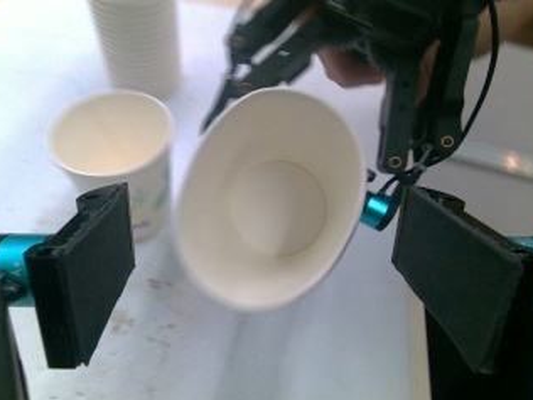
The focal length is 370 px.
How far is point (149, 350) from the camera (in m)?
0.22
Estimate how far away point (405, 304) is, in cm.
23.6
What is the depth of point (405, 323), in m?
0.23
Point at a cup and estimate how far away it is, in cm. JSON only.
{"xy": [110, 139], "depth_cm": 25.1}
